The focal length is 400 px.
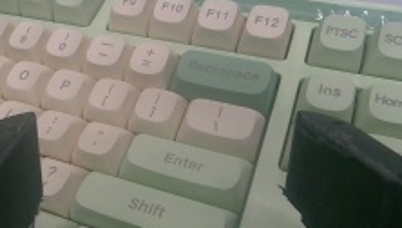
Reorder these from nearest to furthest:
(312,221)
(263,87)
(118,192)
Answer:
(312,221) < (118,192) < (263,87)

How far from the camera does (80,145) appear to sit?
130 millimetres

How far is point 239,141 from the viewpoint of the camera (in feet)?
0.43

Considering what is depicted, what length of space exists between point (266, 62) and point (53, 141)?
3.34 inches

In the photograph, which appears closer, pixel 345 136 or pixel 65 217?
pixel 345 136

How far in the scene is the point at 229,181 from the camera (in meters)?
0.12

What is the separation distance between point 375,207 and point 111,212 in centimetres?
7.2

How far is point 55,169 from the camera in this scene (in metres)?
0.12

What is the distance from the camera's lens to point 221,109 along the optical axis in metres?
0.14

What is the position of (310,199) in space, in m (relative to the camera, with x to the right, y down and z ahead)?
(0.025, 0.020, 0.094)

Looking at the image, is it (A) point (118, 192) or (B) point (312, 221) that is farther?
(A) point (118, 192)

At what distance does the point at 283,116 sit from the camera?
0.467 feet

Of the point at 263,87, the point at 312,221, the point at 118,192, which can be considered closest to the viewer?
the point at 312,221

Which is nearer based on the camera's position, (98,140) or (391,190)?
(391,190)

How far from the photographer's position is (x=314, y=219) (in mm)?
93

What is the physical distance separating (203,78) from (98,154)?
0.05 metres

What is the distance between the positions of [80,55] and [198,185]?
2.91 inches

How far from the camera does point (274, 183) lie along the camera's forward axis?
0.13 m

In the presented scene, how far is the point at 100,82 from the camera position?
0.15 meters

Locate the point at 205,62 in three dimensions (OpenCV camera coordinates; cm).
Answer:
(0.1, -1.9, 14.8)

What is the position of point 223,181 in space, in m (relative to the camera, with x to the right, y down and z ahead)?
(0.007, 0.021, 0.122)

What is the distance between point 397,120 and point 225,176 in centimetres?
5.6

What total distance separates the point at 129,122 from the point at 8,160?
3.08 inches
